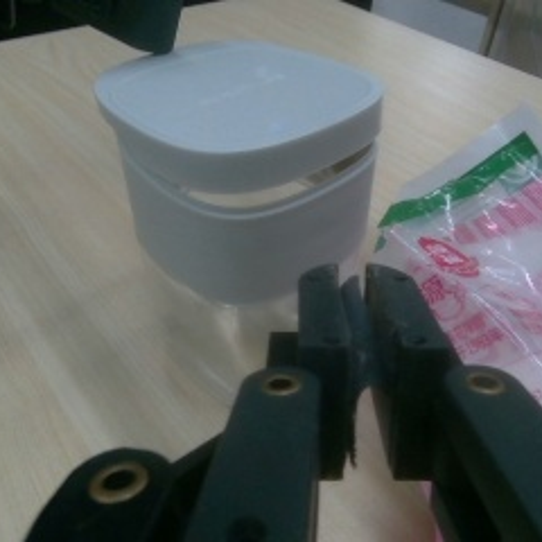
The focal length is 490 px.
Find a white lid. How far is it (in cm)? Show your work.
Position in the image: (235, 116)
Edge pixels: (107, 116), (378, 116)
Span in pixels = 378 − 107 = 271 px
Actual span ≈ 8.0 cm
Depth = focal length × actual span / span in pixels = 490 × 8.0 / 271 = 14.5 cm
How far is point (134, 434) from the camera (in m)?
0.19
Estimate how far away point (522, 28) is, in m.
1.60
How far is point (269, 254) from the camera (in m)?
0.14
